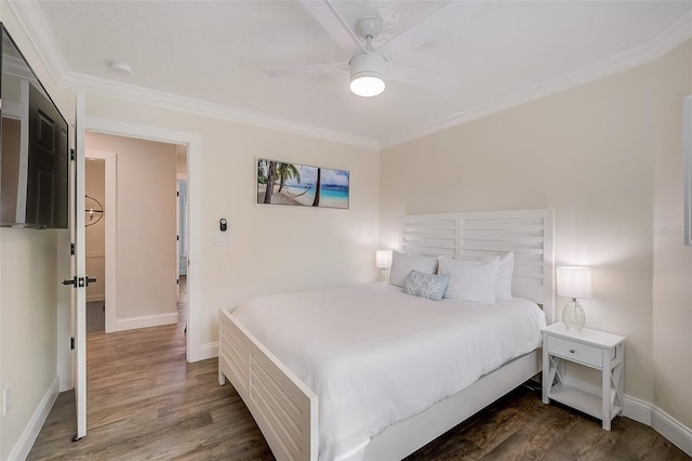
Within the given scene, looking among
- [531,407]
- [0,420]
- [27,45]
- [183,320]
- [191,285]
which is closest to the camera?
[0,420]

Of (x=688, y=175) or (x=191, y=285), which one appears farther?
(x=191, y=285)

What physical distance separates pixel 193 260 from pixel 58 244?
1.03 m

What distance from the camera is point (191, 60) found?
7.75 ft

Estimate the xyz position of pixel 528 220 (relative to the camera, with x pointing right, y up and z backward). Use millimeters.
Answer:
(1647, 93, -2842)

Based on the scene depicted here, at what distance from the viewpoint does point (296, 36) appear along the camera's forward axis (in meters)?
2.06

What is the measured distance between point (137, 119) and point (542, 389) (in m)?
4.16

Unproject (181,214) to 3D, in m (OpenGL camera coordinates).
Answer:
(-4.37, 0.42, -8.33)

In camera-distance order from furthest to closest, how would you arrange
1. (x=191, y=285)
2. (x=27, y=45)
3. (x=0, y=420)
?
(x=191, y=285), (x=27, y=45), (x=0, y=420)

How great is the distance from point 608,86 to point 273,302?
10.2 ft

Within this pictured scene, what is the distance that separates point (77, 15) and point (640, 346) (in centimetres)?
427

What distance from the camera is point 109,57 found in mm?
2334

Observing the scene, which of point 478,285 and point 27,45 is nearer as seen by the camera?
point 27,45

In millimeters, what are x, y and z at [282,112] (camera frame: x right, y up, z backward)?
(-685, 1282, -3404)

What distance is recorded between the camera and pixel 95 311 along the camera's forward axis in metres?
4.92

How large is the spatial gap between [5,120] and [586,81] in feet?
11.9

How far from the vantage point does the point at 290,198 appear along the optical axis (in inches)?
148

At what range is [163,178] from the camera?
14.5ft

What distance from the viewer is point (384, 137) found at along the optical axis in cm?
435

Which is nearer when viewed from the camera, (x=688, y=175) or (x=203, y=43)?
(x=688, y=175)

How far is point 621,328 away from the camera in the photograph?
2.32 metres

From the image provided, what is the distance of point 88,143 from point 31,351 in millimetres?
2968

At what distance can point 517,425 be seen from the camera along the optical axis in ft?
7.05
